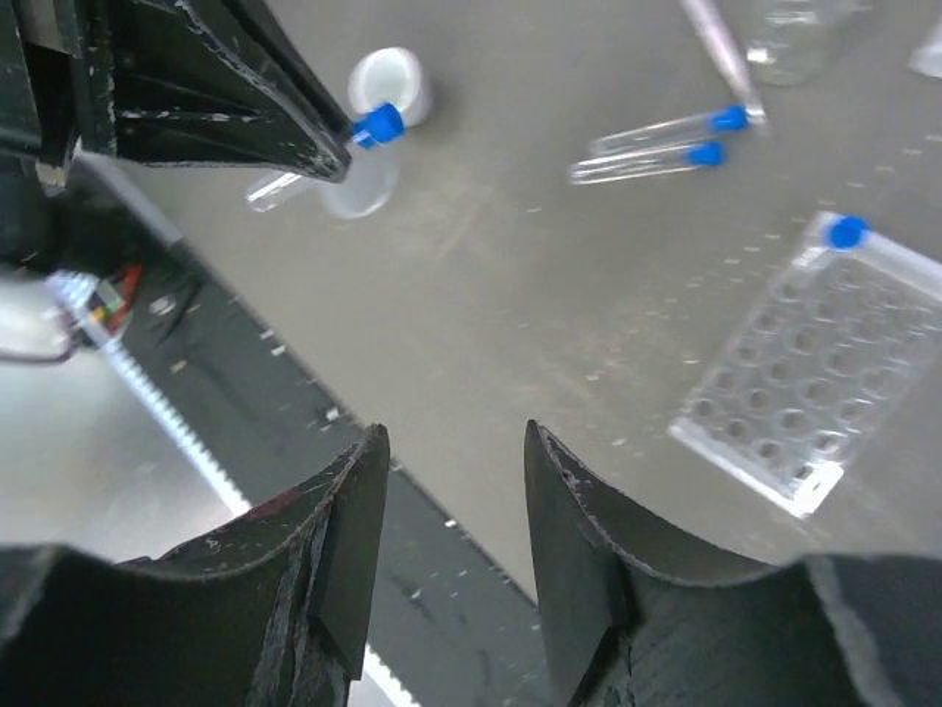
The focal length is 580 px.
the thin rod located at (720, 52) observed depth	32 cm
lateral correction for the thin rod located at (720, 52)	right
